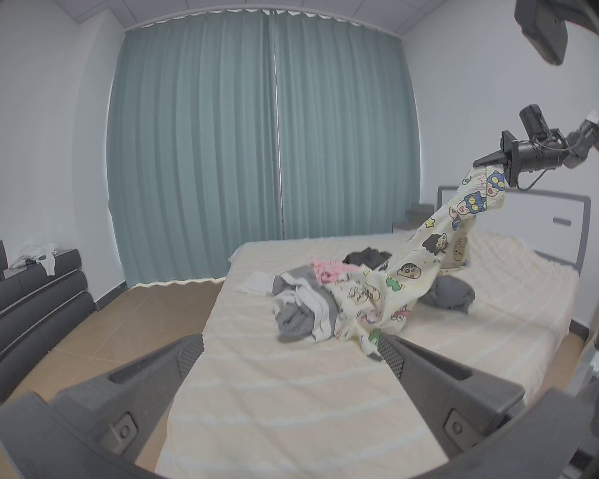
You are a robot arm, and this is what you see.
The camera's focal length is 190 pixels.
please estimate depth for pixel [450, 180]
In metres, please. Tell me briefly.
I'd estimate 1.57 metres.
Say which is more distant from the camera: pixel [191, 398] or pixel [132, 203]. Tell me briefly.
Pixel [132, 203].
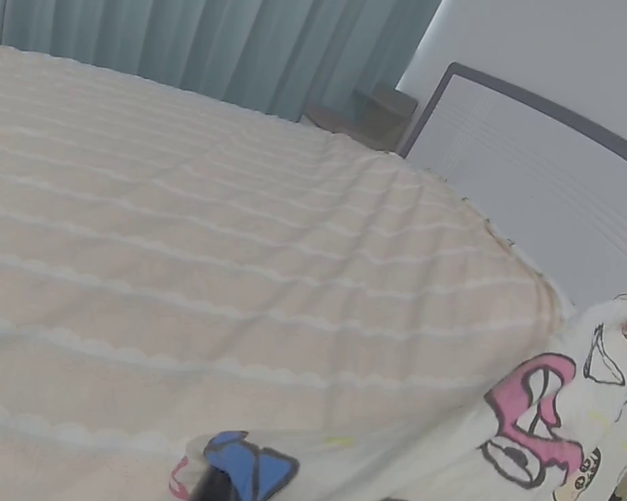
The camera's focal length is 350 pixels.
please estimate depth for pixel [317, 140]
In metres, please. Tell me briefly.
I'd estimate 1.07 metres.
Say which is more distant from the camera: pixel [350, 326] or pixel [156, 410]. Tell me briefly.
Pixel [350, 326].
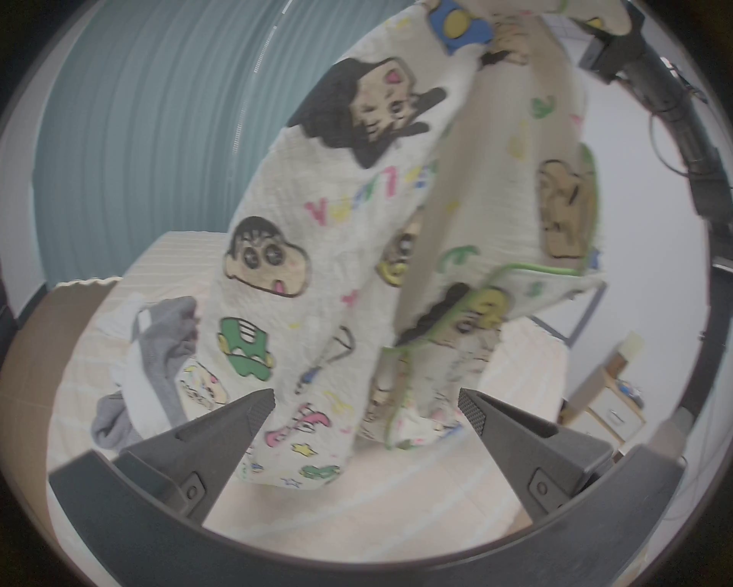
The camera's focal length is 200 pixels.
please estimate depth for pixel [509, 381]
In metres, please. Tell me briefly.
I'd estimate 0.48 metres.
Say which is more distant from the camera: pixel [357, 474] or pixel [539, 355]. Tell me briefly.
Pixel [539, 355].
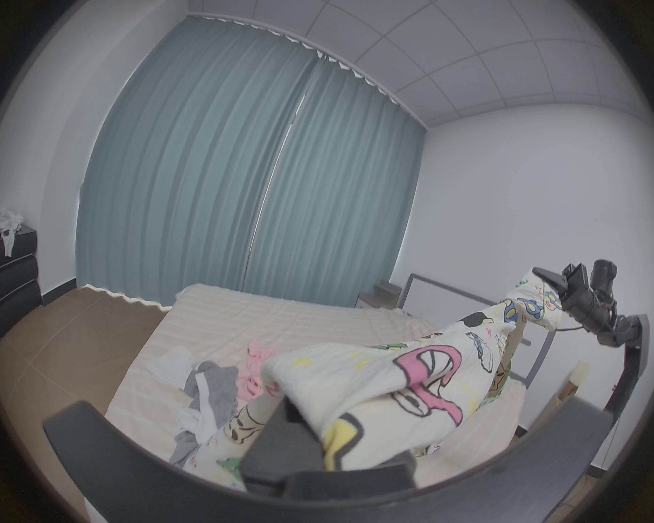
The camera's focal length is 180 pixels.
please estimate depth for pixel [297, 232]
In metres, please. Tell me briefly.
I'd estimate 1.55 metres.
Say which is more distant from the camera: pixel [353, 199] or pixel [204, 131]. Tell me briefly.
Pixel [353, 199].
